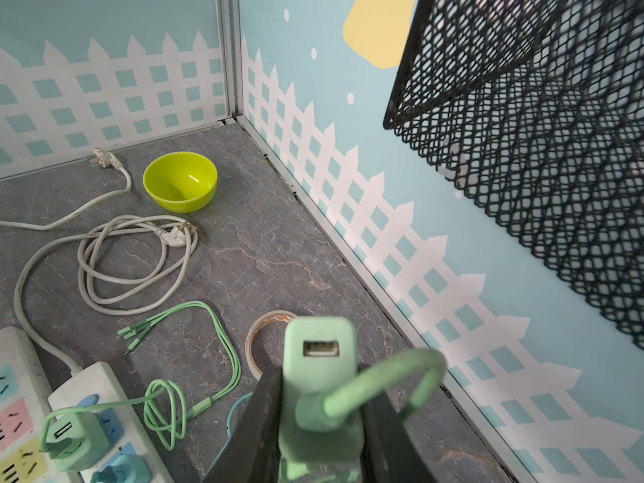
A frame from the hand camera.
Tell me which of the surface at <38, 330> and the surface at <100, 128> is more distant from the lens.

The surface at <100, 128>.

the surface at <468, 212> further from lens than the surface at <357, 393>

Yes.

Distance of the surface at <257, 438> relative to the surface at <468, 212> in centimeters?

32.5 centimeters.

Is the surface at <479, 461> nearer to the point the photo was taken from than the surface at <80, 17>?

Yes.

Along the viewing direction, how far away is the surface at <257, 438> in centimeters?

6.8 centimeters.

